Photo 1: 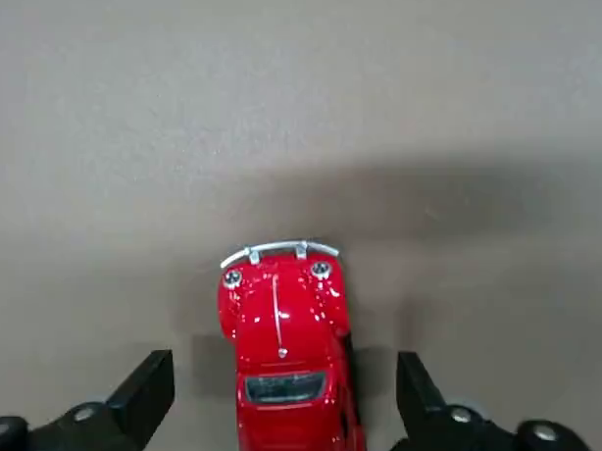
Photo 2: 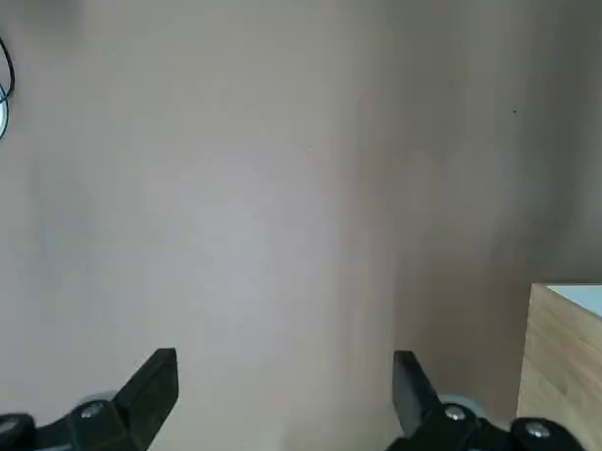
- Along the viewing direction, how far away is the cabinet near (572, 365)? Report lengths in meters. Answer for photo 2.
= 0.494
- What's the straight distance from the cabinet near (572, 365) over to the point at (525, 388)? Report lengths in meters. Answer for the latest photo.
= 0.133
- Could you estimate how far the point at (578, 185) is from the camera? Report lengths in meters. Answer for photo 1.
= 0.134
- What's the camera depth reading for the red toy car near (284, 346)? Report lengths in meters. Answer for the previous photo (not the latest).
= 0.122
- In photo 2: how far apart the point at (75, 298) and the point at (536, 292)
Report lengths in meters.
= 0.735
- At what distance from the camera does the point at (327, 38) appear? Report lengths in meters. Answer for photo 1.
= 0.134
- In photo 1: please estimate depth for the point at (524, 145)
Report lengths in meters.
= 0.133
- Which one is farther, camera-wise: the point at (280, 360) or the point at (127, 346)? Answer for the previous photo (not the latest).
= point at (127, 346)
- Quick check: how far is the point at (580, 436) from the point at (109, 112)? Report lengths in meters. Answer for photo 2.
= 0.784
